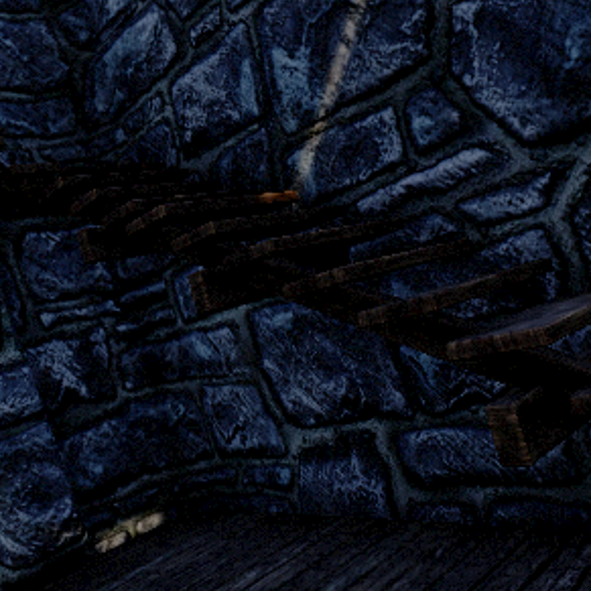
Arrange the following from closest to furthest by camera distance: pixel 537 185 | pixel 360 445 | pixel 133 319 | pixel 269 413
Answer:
pixel 537 185 → pixel 360 445 → pixel 269 413 → pixel 133 319

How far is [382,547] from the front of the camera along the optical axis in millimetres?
3547

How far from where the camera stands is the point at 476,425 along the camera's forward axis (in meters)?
3.48

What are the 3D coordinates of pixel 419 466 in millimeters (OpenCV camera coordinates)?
(661, 952, 3753)

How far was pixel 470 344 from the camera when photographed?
229 cm

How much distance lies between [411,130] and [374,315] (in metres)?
1.31

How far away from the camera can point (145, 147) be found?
16.0 feet

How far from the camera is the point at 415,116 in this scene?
3404 millimetres

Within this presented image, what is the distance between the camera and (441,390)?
3.58 meters

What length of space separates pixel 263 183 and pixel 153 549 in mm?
2615

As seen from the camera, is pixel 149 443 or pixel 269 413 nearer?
pixel 269 413

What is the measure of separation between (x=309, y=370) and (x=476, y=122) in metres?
1.77

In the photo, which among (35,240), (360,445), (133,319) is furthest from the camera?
(133,319)

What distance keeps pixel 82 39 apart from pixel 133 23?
664 mm

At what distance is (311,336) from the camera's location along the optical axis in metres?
4.11

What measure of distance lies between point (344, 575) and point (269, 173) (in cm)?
234

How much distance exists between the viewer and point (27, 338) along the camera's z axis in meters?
4.56

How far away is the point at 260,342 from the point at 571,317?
242 cm

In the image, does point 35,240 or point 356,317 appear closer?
point 356,317

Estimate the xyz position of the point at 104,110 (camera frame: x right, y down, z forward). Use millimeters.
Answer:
(-1563, -1497, 5104)

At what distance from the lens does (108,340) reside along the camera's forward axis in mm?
5026

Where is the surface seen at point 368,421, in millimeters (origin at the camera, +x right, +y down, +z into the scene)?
(404, 744, 3932)

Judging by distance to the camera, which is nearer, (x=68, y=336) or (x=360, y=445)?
(x=360, y=445)
